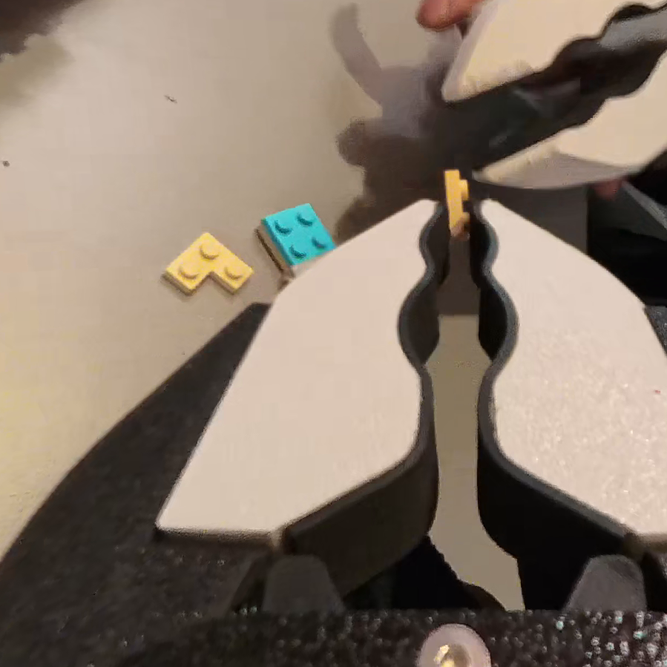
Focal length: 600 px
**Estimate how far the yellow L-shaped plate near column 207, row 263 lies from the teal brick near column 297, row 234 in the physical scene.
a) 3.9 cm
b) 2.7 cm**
b

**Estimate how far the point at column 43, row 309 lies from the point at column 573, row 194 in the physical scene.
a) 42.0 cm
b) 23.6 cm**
b

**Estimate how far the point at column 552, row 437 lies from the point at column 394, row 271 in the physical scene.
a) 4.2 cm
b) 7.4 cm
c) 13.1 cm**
a

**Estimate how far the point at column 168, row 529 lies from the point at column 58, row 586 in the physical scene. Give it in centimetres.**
1.0 cm.

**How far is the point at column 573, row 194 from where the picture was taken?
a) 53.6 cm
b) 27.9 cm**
b

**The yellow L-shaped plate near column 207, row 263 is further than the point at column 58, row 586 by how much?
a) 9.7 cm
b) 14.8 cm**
a

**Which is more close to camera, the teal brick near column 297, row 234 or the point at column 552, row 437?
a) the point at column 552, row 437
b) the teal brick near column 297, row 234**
a

